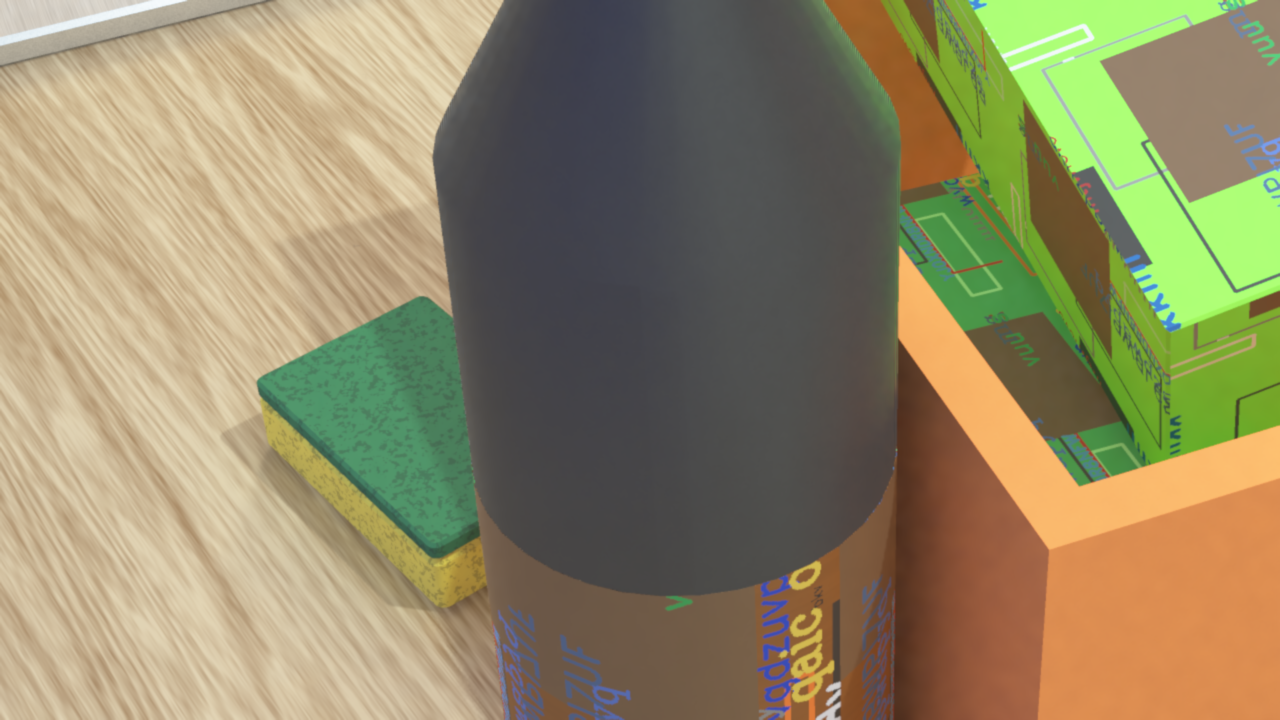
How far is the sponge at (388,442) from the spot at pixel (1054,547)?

Approx. 29.0 centimeters.

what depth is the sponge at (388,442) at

Approx. 74.0 centimeters.

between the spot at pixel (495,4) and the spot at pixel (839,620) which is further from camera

The spot at pixel (495,4).

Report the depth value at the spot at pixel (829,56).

Approx. 46.8 centimeters.

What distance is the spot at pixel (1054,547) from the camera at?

Approx. 49.2 centimeters.

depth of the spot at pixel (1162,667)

Approx. 52.6 centimeters.

